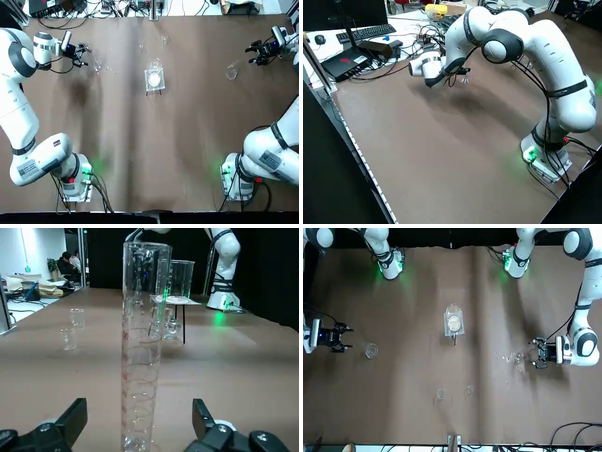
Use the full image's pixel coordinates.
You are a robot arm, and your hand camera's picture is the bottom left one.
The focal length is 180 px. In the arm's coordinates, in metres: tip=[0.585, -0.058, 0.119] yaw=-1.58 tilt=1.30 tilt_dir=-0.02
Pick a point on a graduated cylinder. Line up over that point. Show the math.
Graduated cylinder: at (141, 344)
Where the gripper would land: (140, 401)
Error right in the image ≈ -0.001 m
Error up in the image ≈ 0.005 m
Image right, in the arm's axes = (cos(yaw), sin(yaw)) = (cos(-1.58), sin(-1.58)) = (-0.009, -1.000)
Image up, in the arm's axes = (-sin(yaw), cos(yaw)) = (1.000, -0.009)
Move = error right · image right + error up · image up = -0.001 · (-0.009, -1.000) + 0.005 · (1.000, -0.009) = (0.005, 0.001) m
New position = tip + move = (0.585, -0.058) + (0.005, 0.001) = (0.590, -0.057) m
Distance to move = √(0.005² + 0.001²) = 0.005 m
Lined up to begin with (within 0.02 m)? 0.005 < 0.02, so yes
